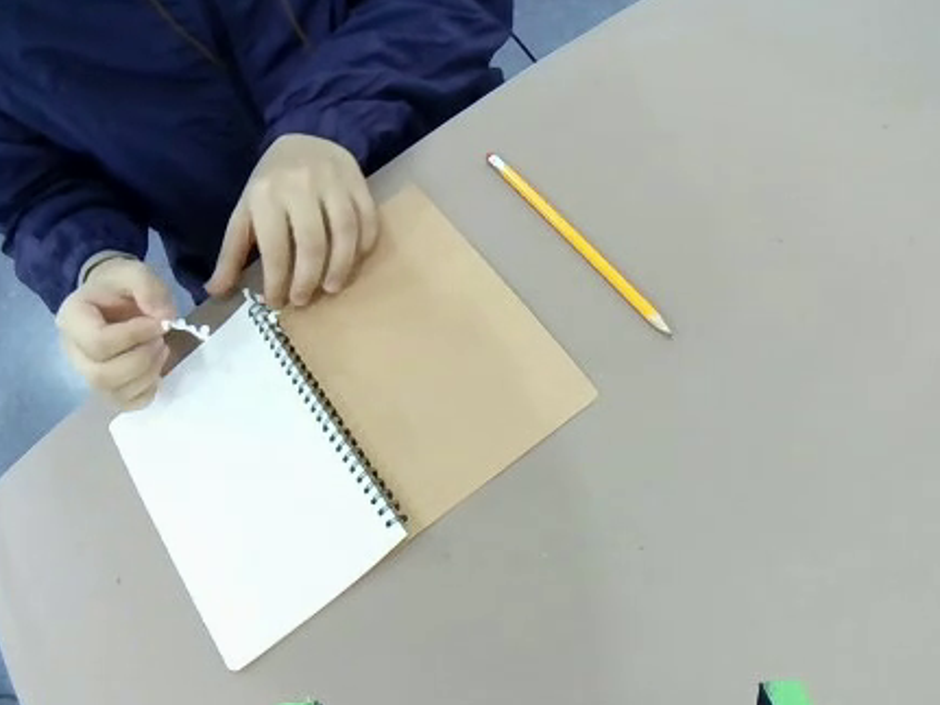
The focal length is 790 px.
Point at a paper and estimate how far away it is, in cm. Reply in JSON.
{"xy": [267, 522], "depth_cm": 48.3}
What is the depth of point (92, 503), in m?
0.53
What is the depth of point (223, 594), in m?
0.48
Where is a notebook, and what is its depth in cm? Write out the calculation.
Pixel: (317, 433)
Edge pixels: (166, 545), (505, 284)
Apparent span = √((505 − 166)² + (545 − 284)²) = 428 px
Actual span ≈ 27.9 cm
Depth = focal length × actual span / apparent span = 790 × 27.9 / 428 = 51.5 cm
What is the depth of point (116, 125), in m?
0.52
